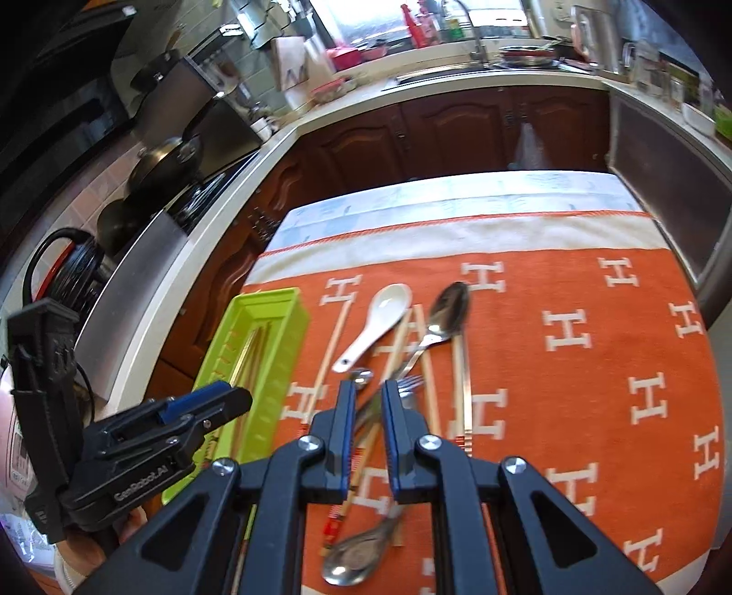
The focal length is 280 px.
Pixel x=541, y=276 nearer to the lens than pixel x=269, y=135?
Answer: yes
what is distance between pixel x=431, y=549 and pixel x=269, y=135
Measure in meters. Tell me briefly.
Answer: The distance is about 1.082 m.
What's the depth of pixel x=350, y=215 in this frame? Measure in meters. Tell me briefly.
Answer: Depth: 0.457 m.
